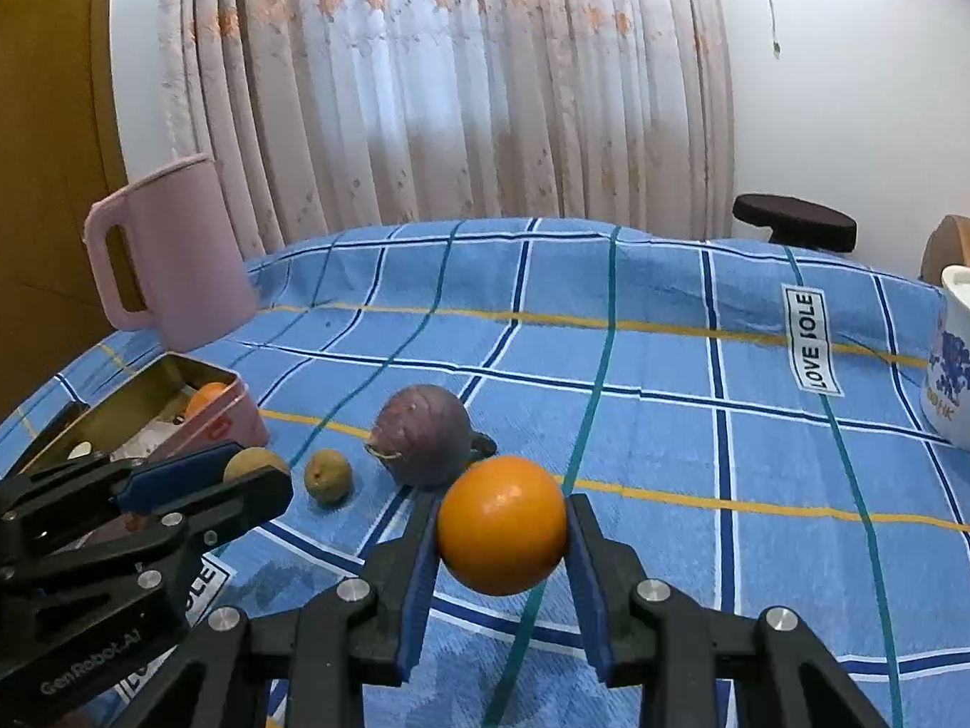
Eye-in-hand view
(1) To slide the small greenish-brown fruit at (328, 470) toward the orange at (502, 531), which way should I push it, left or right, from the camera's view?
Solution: right
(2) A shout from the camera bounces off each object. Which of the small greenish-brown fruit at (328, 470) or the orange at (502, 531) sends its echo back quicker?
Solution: the orange
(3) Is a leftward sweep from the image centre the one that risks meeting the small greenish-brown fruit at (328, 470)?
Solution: yes
